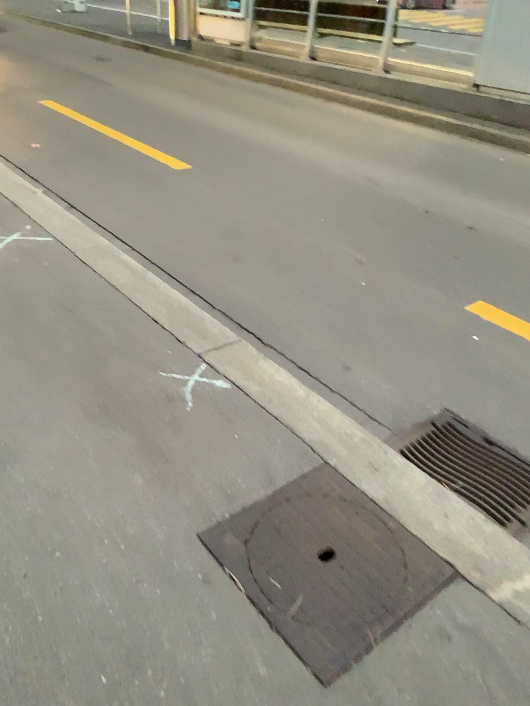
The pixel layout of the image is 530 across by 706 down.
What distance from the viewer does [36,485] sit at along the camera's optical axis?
69.3 inches

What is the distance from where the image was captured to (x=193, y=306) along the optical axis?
9.50ft

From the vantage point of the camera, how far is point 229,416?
214 centimetres

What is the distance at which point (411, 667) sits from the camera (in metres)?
1.38

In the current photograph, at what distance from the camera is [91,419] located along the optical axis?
204 cm

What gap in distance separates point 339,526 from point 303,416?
52 centimetres

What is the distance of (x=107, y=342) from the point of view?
2473 millimetres

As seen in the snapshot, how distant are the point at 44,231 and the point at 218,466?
2.25 m

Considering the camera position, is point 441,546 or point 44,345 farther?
point 44,345

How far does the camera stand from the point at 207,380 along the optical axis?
231cm

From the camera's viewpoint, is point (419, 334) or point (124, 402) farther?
point (419, 334)

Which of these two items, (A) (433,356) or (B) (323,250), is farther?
(B) (323,250)

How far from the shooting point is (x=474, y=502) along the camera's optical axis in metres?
2.02

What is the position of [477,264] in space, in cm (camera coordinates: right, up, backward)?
(134, 50, -366)

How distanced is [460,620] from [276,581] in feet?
1.59

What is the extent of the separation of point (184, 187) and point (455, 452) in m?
3.20

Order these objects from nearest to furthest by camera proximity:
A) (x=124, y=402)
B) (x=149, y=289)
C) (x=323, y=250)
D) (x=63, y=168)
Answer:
(x=124, y=402) < (x=149, y=289) < (x=323, y=250) < (x=63, y=168)

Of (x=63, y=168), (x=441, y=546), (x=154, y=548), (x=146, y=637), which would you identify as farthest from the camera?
(x=63, y=168)

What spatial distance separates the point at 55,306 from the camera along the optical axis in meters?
2.71

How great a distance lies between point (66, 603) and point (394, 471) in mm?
1088

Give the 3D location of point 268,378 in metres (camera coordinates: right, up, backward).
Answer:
(0.02, -0.13, -2.38)

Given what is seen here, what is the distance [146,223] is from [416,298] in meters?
1.84

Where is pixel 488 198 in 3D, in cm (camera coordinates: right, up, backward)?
(183, 119, -475)
